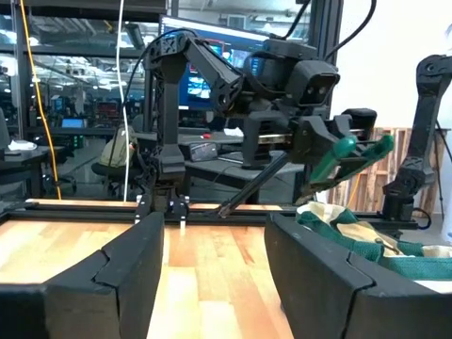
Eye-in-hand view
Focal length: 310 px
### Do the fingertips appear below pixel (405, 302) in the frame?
No.

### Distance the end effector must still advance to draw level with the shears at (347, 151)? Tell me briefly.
Around 21.6 cm to go.

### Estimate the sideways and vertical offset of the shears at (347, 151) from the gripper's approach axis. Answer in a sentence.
Move the gripper 16.2 cm right and 3.4 cm down.

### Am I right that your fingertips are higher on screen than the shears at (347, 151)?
No.

